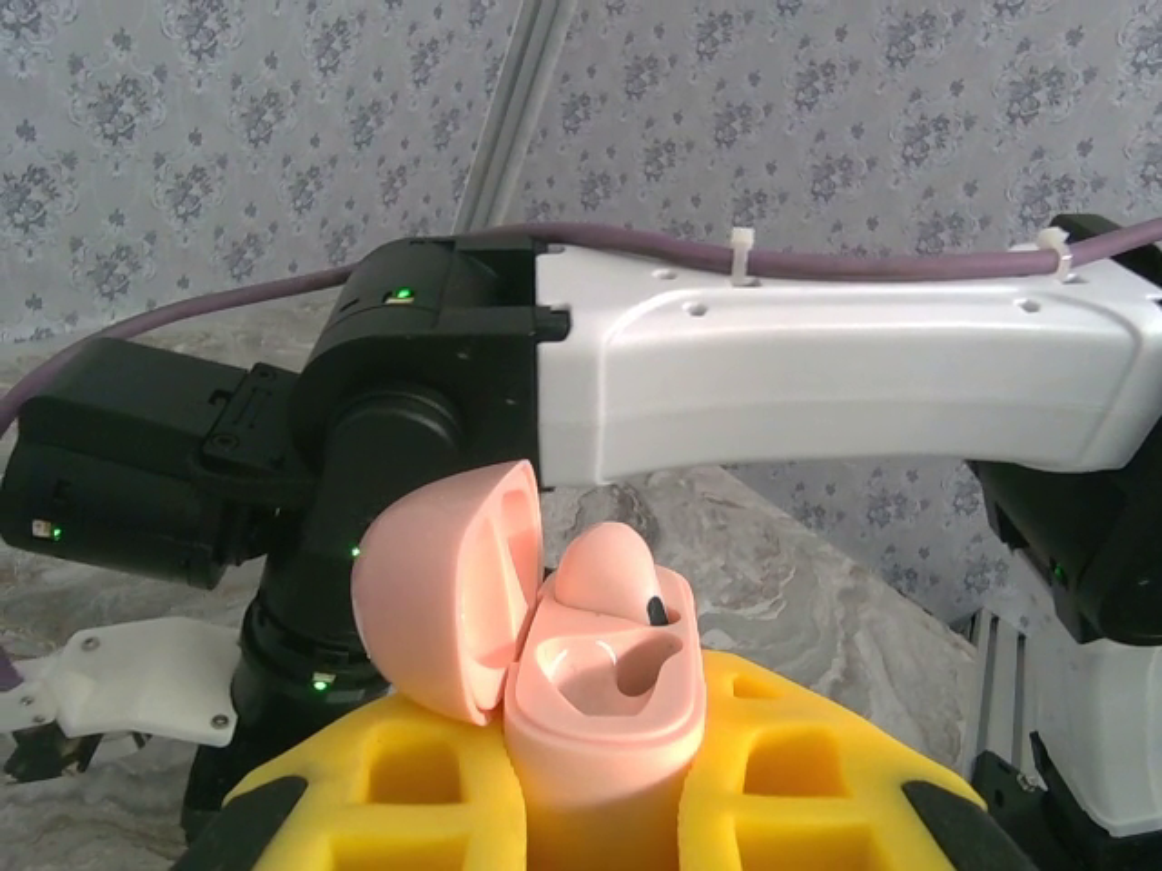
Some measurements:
Measure the straight-line distance from the pale pink earbud @ 607,576 to the lid @ 445,576. (in millimetres)

27 mm

What's the depth of the pale pink earbud in this frame in millimetres?

87 mm

How wide does the hand have to open to take the pale pink earbud in millimetres?

12 mm

Guess how far the salmon-pink charging case is from the lens. (in millimetres)

77 mm

